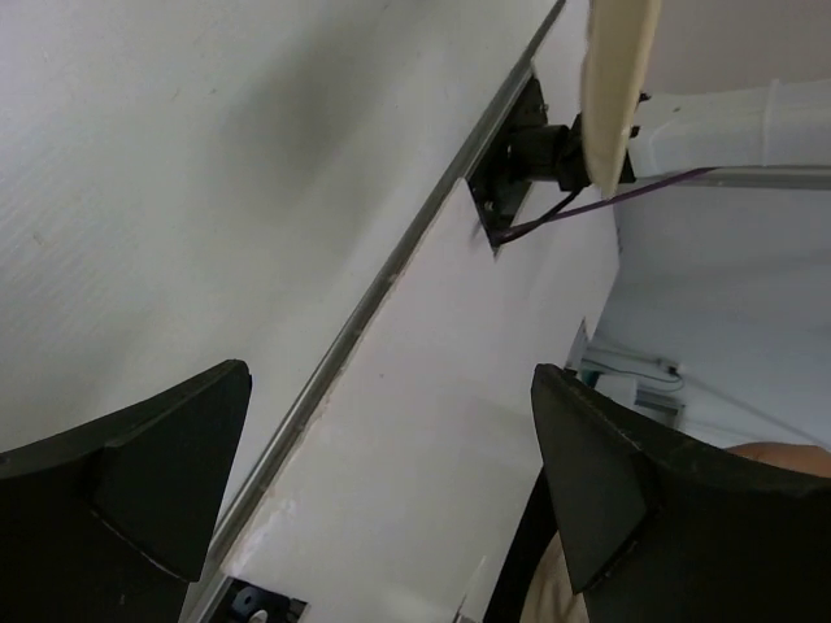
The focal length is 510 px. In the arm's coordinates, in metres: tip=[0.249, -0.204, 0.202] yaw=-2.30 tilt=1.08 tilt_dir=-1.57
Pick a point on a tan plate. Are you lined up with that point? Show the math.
Tan plate: at (621, 25)
Where the gripper would land if lowered straight down: (92, 294)
Gap right in the image ≈ 0.051 m
Gap up in the image ≈ 0.096 m
Image right, in the arm's axes = (cos(yaw), sin(yaw)) = (cos(-2.30), sin(-2.30)) = (-0.666, -0.746)
Image up, in the arm's axes = (-sin(yaw), cos(yaw)) = (0.746, -0.666)
Move = gap right * image right + gap up * image up = 0.051 * (-0.666, -0.746) + 0.096 * (0.746, -0.666) = (0.038, -0.102) m
Goal = tip + move = (0.249, -0.204) + (0.038, -0.102) = (0.287, -0.306) m
Length of the move = sqrt(0.038^2 + (-0.102)^2) = 0.109 m
Lined up (within 0.02 m)? 0.109 >= 0.02, so no
